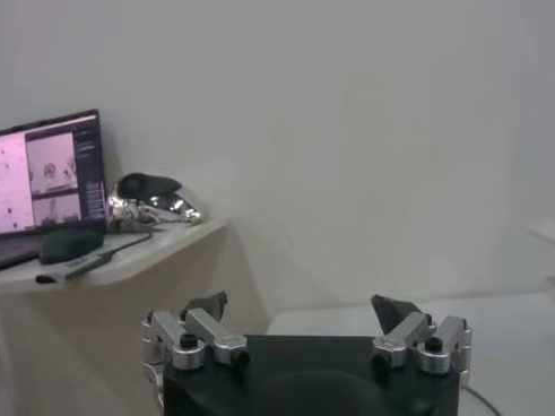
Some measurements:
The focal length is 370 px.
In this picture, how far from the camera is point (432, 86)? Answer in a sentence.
Point (432, 86) lies at roughly 64.3 cm from the camera.
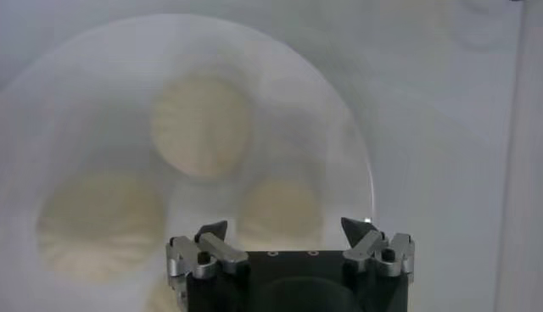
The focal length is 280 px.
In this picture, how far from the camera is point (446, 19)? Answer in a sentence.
Point (446, 19) lies at roughly 31.8 cm from the camera.
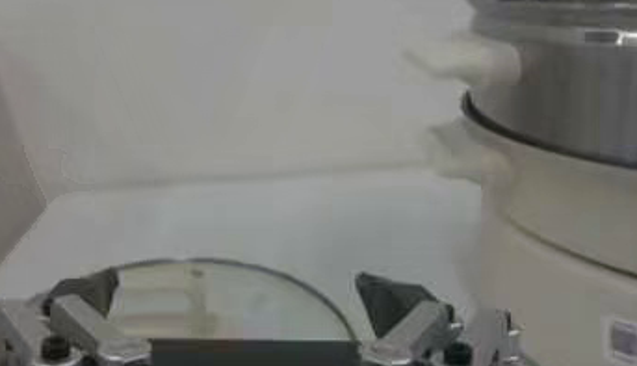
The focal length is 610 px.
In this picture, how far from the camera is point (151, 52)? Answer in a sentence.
Point (151, 52) lies at roughly 68.4 cm from the camera.
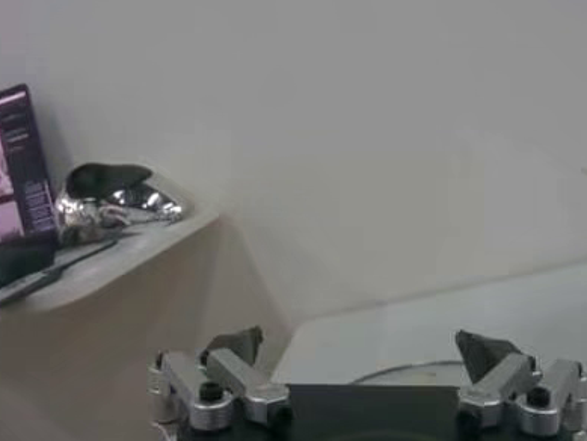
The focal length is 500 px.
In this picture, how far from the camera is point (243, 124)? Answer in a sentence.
Point (243, 124) lies at roughly 75.6 cm from the camera.
